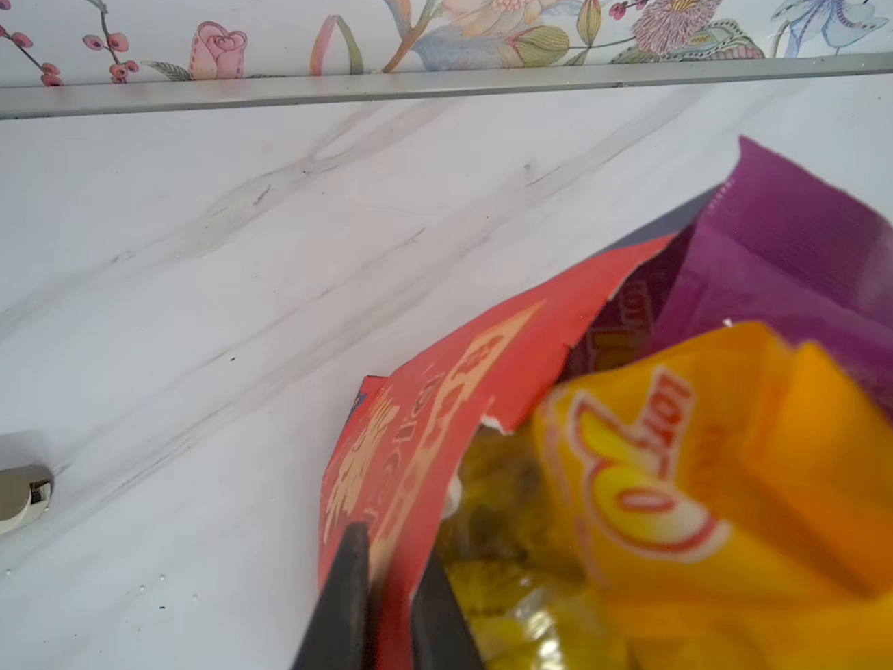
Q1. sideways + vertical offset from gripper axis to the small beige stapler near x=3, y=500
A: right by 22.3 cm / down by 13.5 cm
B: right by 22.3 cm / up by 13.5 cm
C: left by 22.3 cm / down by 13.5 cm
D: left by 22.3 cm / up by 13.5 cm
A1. C

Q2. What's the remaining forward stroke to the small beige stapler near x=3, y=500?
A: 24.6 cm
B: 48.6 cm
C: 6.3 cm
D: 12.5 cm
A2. D

